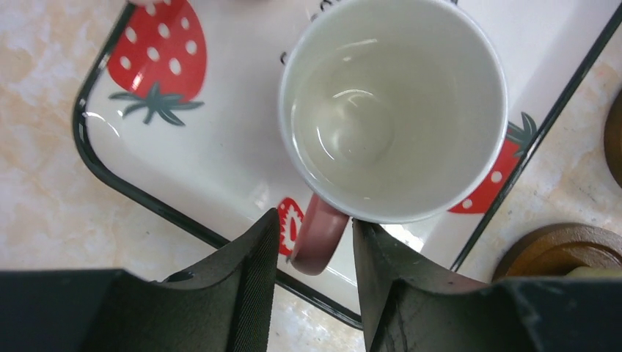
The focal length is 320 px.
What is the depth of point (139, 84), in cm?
20.9
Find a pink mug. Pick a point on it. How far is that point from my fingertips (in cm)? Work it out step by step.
Where the fingertips would meet: pixel (316, 217), depth ~ 14.9 cm
Pink mug: pixel (417, 91), depth ~ 13.8 cm
Ahead = object depth - fingertip depth = 13.8 - 14.9 = -1.1 cm
Right of the fingertips ~ 4.4 cm
Down from the fingertips ~ -5.6 cm
Distance = sqrt(ahead**2 + right**2 + down**2) = sqrt((-1.1)**2 + 4.4**2 + (-5.6)**2) = 7.2 cm
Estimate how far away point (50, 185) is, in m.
0.218
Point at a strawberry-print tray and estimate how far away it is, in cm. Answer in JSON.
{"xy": [175, 133], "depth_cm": 21.2}
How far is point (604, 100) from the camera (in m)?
0.216
